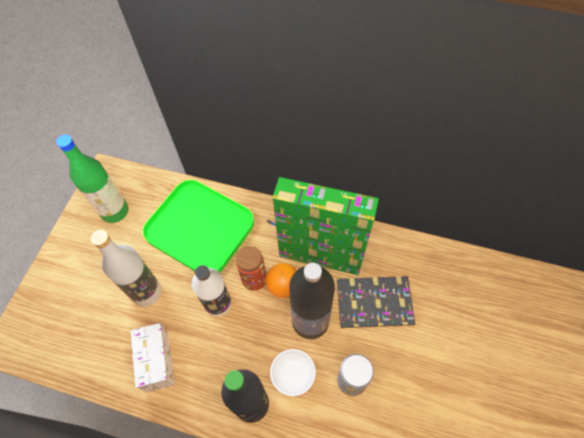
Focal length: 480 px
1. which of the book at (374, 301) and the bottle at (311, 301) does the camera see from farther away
book
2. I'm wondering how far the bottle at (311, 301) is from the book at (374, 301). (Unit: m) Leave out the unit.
0.293
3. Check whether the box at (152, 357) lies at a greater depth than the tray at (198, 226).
no
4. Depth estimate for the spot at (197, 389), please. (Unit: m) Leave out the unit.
1.046
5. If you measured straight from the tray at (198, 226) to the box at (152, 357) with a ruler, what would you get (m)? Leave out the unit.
0.359
